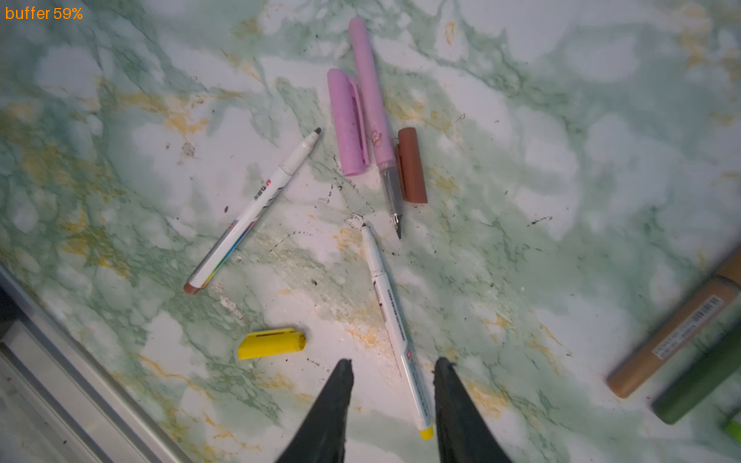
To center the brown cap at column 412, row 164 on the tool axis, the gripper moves 0.014 m to the right and 0.050 m up.
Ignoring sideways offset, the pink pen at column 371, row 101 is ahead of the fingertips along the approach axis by 0.103 m.
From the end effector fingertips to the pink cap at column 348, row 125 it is 0.122 m.
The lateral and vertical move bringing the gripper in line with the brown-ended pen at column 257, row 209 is 0.083 m to the left and 0.023 m up.
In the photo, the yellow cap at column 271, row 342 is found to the left of the gripper.
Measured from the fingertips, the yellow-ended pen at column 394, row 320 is 0.063 m away.
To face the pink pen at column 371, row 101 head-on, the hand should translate 0.010 m to the left and 0.081 m up.
